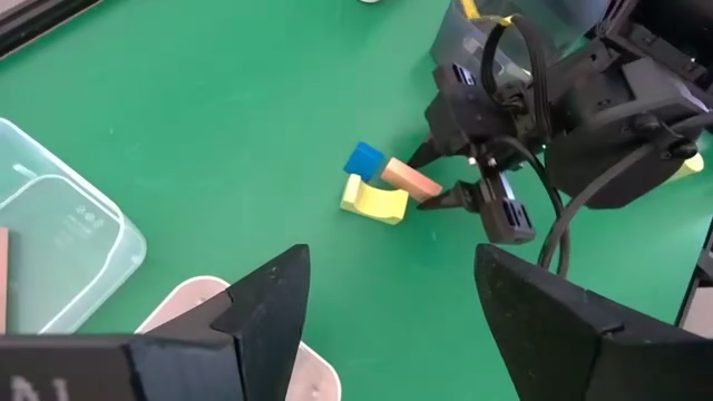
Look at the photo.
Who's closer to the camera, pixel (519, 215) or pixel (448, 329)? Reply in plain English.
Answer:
Pixel (519, 215) is in front.
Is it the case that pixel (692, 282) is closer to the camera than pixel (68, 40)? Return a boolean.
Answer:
False
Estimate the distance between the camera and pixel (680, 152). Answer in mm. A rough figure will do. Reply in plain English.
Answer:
The camera is 193 millimetres from pixel (680, 152).
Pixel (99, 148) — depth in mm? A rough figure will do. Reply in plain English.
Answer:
I'd say 338 millimetres.
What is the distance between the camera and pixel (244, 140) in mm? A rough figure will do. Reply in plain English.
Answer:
Roughly 372 millimetres from the viewpoint.
